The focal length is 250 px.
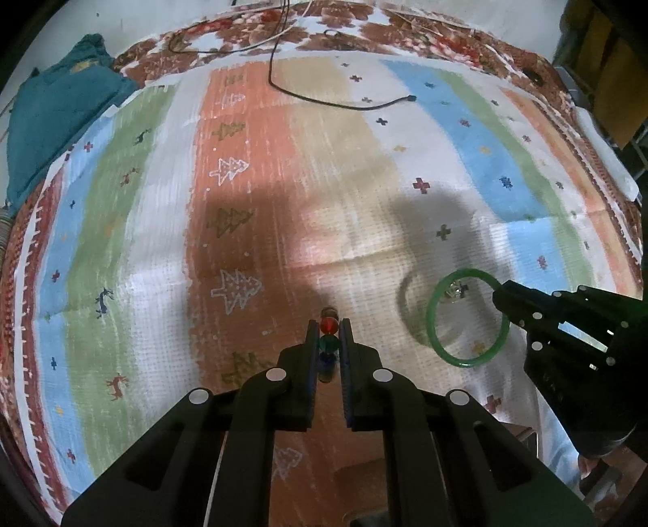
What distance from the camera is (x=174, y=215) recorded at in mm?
202

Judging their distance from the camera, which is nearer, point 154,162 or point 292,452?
point 292,452

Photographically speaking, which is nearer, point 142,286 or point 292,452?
point 292,452

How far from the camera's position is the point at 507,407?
0.16 m

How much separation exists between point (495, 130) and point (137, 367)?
0.56 meters

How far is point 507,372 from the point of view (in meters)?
0.17

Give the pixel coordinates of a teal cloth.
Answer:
(57, 110)

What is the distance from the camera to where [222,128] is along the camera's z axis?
248 millimetres

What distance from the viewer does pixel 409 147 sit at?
255mm

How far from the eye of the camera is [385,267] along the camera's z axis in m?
0.20

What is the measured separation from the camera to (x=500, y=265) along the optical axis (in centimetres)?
20.8

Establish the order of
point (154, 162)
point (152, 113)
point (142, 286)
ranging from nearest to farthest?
point (142, 286) < point (154, 162) < point (152, 113)

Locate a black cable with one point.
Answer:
(358, 108)

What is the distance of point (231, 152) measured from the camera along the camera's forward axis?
235 millimetres

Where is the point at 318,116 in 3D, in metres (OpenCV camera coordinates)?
(-0.011, -0.185, 0.265)

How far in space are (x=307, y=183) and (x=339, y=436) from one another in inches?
8.64

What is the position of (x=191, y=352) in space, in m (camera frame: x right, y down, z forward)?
(-0.105, 0.065, 0.162)

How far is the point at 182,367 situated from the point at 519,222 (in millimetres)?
362

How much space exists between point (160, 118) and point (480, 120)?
1.667 ft

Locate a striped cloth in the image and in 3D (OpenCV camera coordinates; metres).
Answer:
[284, 183], at (-0.042, -0.081, 0.226)
